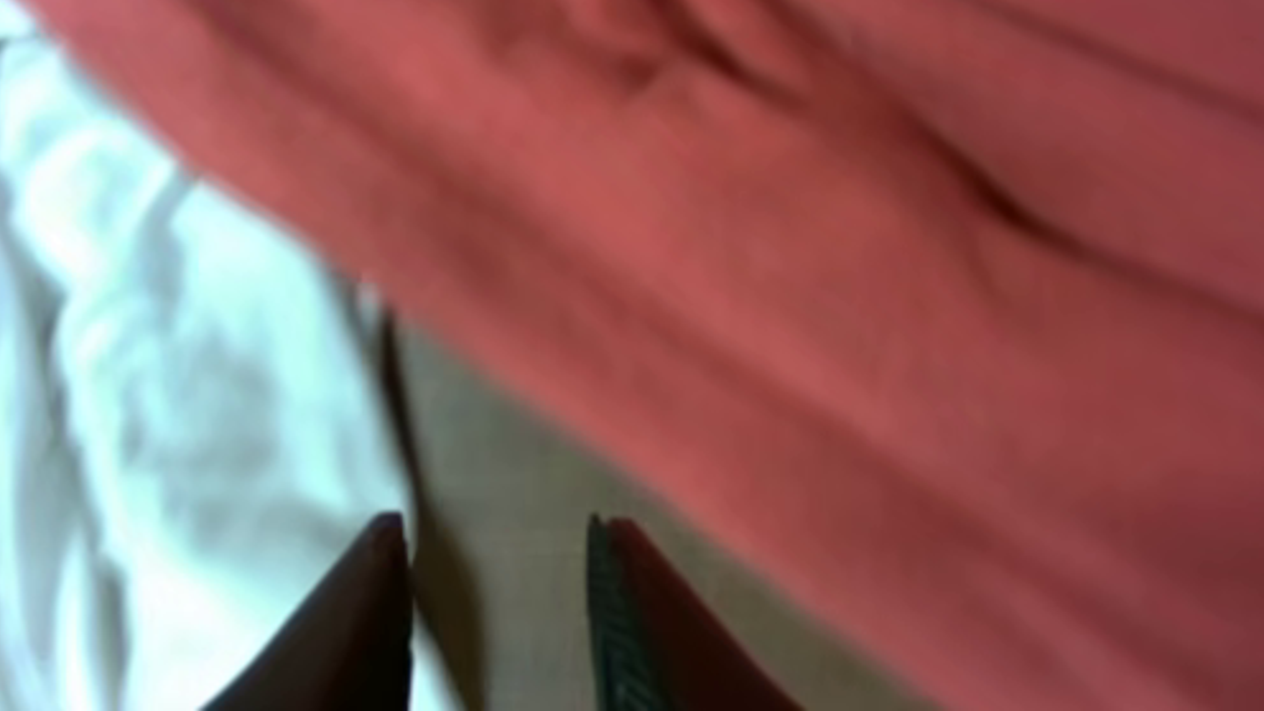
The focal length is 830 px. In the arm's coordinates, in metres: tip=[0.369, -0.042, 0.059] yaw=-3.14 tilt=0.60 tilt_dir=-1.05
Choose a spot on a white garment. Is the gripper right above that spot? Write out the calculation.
White garment: at (57, 465)
Going straight down, the gripper lands at: (632, 460)
Offset right in the image ≈ -0.139 m
Offset up in the image ≈ -0.010 m
Image right, in the arm's axes = (cos(yaw), sin(yaw)) = (cos(-3.14), sin(-3.14)) = (-1.000, -0.002)
Image up, in the arm's axes = (-sin(yaw), cos(yaw)) = (0.002, -1.000)
Move = offset right · image right + offset up · image up = -0.139 · (-1.000, -0.002) + (-0.010) · (0.002, -1.000) = (0.139, 0.010) m
New position = tip + move = (0.369, -0.042) + (0.139, 0.010) = (0.508, -0.032) m
Length of the move = √(0.139² + 0.010²) = 0.139 m
Lined up (within 0.02 m)? 0.139 ≥ 0.02, so no
